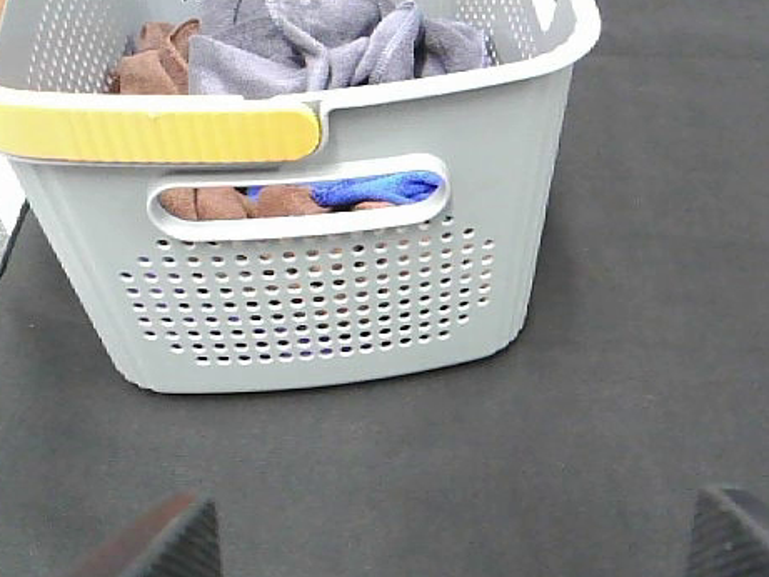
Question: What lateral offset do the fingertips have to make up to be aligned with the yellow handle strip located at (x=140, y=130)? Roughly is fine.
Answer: It comes to 11 centimetres to the left.

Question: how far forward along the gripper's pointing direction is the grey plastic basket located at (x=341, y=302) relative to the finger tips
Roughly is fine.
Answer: 27 centimetres or so.

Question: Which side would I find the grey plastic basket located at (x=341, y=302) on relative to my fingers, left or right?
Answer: The answer is left.

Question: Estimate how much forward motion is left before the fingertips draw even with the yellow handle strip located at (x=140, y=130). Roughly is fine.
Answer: Approx. 20 centimetres.

